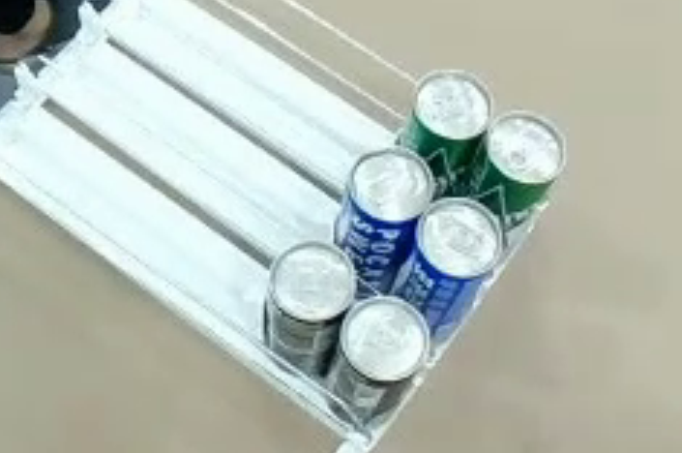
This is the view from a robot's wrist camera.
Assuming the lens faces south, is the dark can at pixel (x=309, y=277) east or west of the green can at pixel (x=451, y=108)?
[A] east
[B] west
A
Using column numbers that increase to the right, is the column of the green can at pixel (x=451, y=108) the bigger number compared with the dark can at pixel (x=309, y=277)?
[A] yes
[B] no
A
